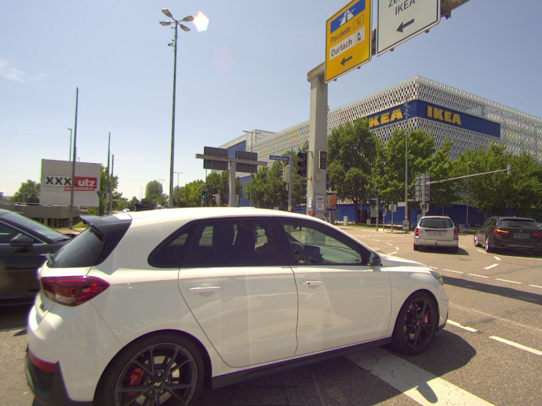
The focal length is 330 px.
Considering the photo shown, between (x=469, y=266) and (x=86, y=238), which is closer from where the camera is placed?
(x=86, y=238)

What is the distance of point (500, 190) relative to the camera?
192 feet

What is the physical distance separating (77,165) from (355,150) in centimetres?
4387

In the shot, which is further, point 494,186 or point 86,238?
point 494,186

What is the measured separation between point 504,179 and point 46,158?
5936 centimetres

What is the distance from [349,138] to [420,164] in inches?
581

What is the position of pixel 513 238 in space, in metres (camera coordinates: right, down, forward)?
(9.07, 1.29, 12.50)

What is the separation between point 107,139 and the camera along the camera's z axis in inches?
1714

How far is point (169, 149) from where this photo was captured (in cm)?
2248

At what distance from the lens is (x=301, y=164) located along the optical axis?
1043cm

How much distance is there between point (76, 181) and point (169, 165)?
52.5 ft

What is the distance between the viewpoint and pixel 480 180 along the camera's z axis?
1994 inches

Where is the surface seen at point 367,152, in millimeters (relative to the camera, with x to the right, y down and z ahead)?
(17421, -8755, 60600)

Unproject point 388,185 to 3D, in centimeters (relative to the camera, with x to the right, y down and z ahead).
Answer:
(1736, -244, 4933)

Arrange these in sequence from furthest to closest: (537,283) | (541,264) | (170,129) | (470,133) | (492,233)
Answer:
(470,133)
(170,129)
(492,233)
(541,264)
(537,283)

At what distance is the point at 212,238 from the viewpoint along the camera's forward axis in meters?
3.40

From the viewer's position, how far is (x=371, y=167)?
175 ft

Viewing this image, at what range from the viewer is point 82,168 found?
32.9m

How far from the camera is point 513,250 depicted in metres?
13.3

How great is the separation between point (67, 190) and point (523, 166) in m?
59.4

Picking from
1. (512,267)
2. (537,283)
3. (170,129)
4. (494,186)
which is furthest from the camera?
(494,186)

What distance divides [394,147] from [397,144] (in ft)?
2.25

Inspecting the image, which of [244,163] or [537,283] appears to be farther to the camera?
[244,163]
